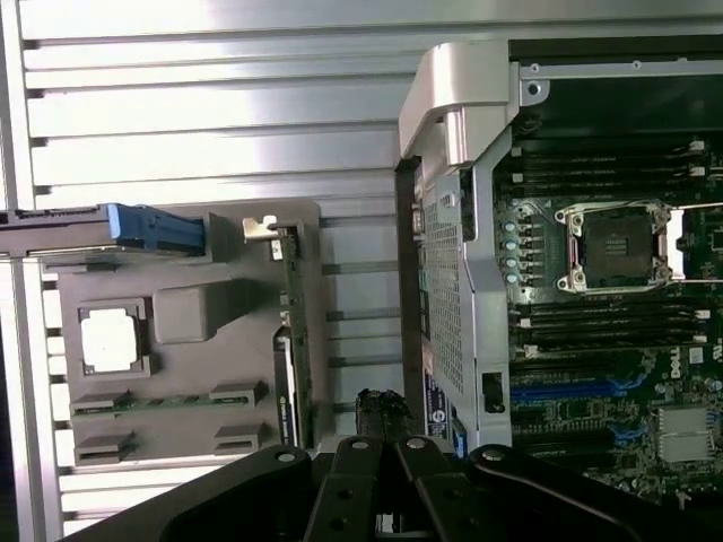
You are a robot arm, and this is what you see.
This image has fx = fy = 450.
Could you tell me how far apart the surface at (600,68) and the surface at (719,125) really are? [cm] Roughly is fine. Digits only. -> 22
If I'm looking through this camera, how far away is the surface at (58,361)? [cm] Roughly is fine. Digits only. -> 37
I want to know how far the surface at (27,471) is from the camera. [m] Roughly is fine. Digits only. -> 0.37
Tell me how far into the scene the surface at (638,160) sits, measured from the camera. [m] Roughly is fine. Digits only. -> 0.36
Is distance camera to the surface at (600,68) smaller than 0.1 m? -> No.
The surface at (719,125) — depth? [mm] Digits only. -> 347
